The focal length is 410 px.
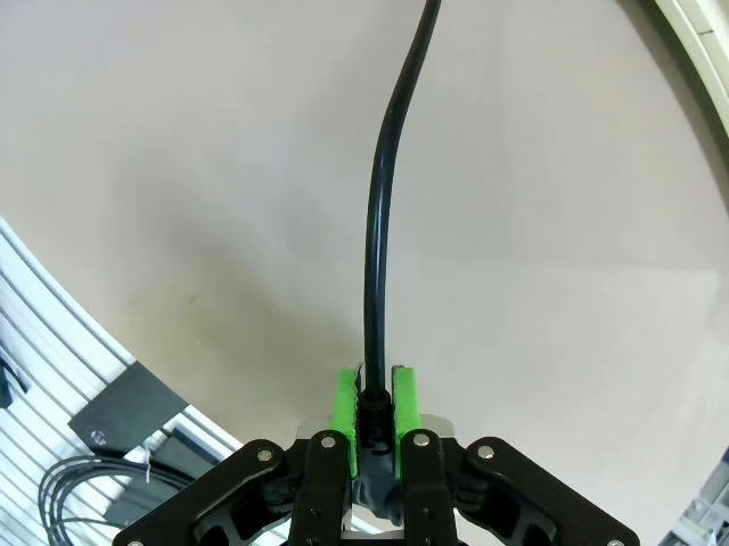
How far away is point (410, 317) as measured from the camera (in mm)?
218

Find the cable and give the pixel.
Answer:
(375,251)

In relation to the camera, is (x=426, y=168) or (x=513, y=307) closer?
(x=426, y=168)

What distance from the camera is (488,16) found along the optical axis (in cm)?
20.1

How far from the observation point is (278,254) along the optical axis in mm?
196

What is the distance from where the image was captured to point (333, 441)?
0.338ft

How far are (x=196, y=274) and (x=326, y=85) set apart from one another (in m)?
0.112

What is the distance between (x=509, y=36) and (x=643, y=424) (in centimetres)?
32.5

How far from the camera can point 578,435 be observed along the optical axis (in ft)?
0.876

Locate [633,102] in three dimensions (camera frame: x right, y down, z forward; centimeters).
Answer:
(19.5, -13.0, 23.5)

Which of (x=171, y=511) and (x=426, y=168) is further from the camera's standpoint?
(x=426, y=168)

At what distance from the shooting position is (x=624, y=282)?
255 millimetres

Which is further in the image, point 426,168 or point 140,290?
point 426,168

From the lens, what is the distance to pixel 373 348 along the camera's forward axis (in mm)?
127

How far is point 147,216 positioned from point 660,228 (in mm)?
339

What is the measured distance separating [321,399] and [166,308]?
0.305ft

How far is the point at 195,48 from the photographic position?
0.554 ft

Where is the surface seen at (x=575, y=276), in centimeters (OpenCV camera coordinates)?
(13.5, -0.3, 24.2)
